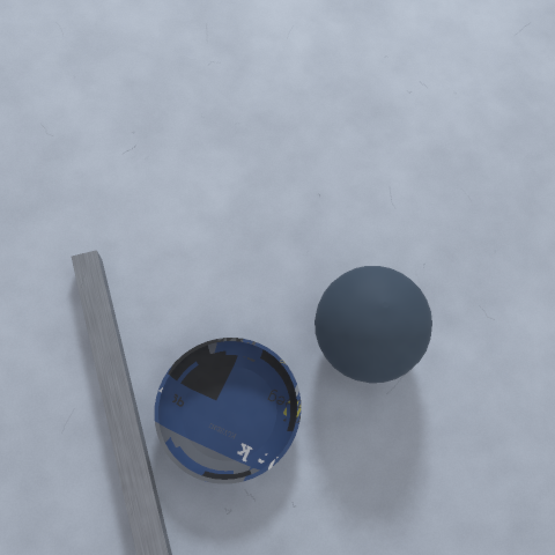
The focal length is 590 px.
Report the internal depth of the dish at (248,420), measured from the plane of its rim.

roughly 16mm

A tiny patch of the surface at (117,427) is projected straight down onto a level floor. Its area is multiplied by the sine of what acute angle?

roughly 90 deg

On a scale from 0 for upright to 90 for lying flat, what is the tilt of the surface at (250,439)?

roughly 90 deg

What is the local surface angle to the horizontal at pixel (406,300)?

roughly 24 deg

